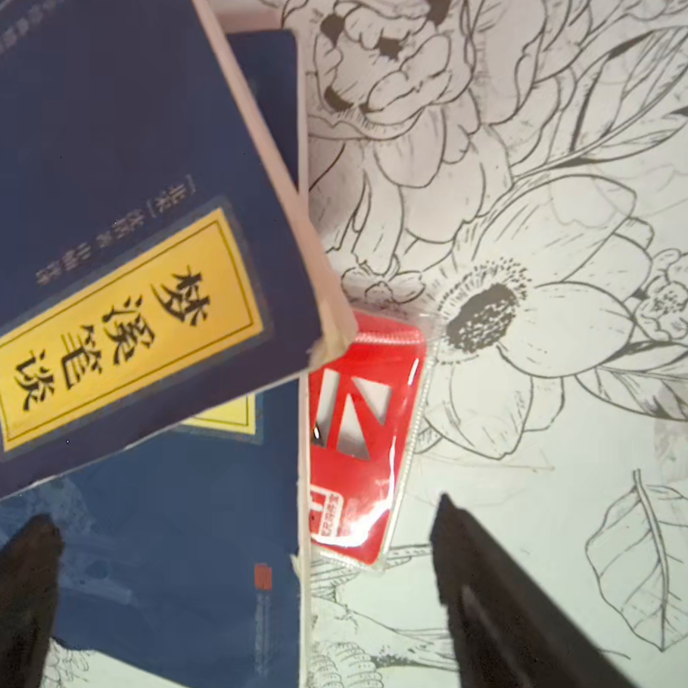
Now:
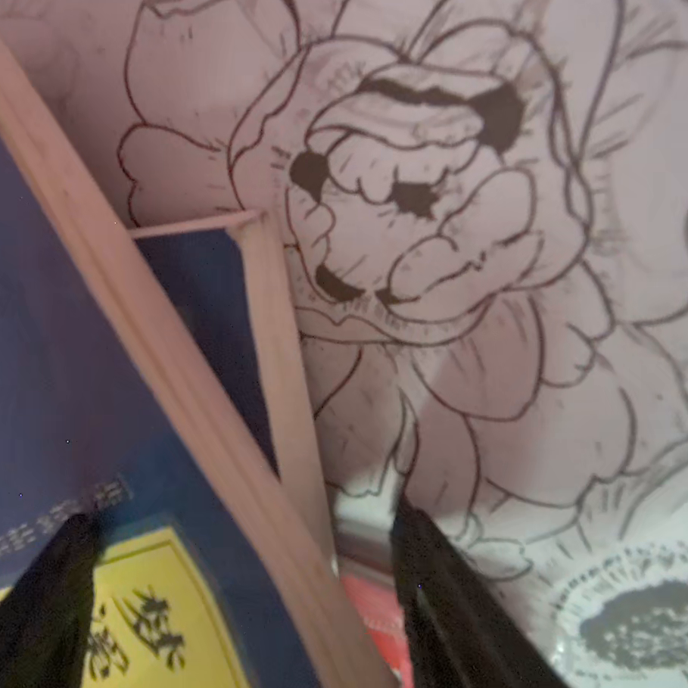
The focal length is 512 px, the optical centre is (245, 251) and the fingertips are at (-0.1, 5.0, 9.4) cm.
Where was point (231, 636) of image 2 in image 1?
[251, 281]
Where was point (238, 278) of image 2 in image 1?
[294, 68]
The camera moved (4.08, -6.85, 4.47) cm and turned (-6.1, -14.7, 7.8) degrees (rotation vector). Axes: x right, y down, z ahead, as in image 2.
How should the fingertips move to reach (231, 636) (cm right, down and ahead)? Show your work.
Match in image 1: (251, 281)
Lens distortion: small
With the camera's turn undone = (251, 281) rotated by (6.1, 14.7, -7.8) degrees = (386, 216)
Shift in y = 216 − 636 = -420 px
Pixels from centre = 216 − 251 = -35 px
Depth = (focal length × move down − pixels from centre × move ahead) / shift = (512 × (-6.85) − (-35) × 4.47) / (-420) = (-3507.2 − (-156.45)) / (-420) = -3350.75 / (-420) = 8.0 cm
Right of the camera ≈ -0.2 cm
Down from the camera ≈ 5.6 cm
From the fingertips = (right, down, depth) − fingertips = (-0.2, 5.6, 8.0) − (-0.1, 5.0, 9.4) = (-0.1, 0.6, -1.4) cm
If I closed now, would that point be between the fingertips? yes
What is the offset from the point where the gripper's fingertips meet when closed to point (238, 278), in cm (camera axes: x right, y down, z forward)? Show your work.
Match in image 1: (294, 68)
Lens distortion: small
With the camera's turn undone = (294, 68) rotated by (6.1, 14.7, -7.8) degrees = (406, -24)
Shift in y = -24 − 278 = -302 px
Pixels from centre = -24 − 251 = -275 px
Depth = (focal length × move down − pixels from centre × move ahead) / shift = (512 × (-6.85) − (-275) × 4.47) / (-302) = (-3507.2 − (-1229.25)) / (-302) = -2277.95 / (-302) = 7.5 cm
Right of the camera = (x − centre x) × depth / focal length = (238 − 245) × 7.5 / 512 = -0.1 cm
Down from the camera = (y − centre y) × depth / focal length = (278 − 251) × 7.5 / 512 = 0.4 cm
From the fingertips = (right, down, depth) − fingertips = (-0.1, 0.4, 7.5) − (-0.1, 5.0, 9.4) = (0.0, -4.6, -1.9) cm
If I closed now, would that point be between the fingertips? no
